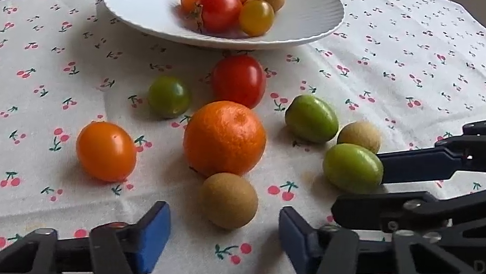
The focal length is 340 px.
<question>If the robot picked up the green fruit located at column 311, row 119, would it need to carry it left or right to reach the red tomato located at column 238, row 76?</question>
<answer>left</answer>
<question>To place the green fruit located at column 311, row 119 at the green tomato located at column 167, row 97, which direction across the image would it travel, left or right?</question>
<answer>left</answer>
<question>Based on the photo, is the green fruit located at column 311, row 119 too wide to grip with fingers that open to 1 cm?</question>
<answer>yes</answer>
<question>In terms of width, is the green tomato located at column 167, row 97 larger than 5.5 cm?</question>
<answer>no</answer>
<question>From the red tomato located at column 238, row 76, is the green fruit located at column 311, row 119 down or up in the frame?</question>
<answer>down</answer>
